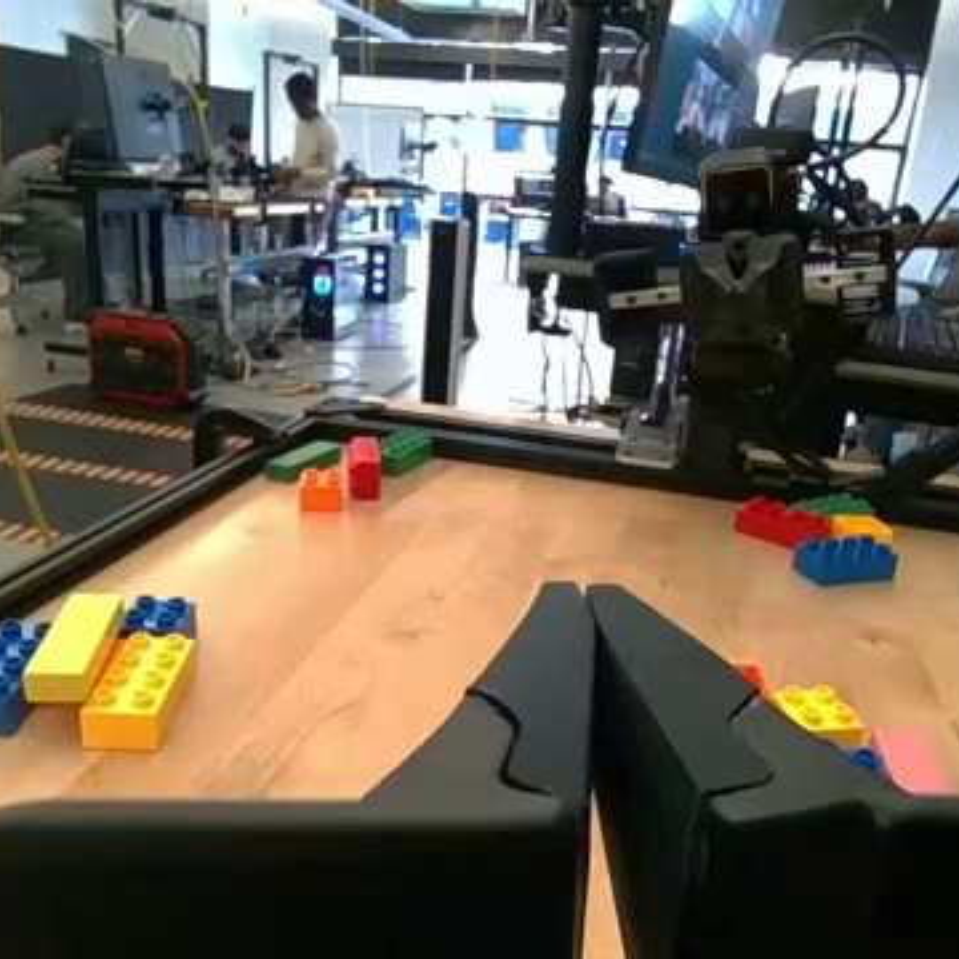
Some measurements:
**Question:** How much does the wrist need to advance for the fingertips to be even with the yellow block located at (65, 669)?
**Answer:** Close to 21.5 centimeters.

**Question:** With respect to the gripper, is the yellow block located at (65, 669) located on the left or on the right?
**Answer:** Left, as far as I can tell.

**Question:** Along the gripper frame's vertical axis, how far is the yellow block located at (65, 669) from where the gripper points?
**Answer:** The gripper should go 13.9 centimeters down.

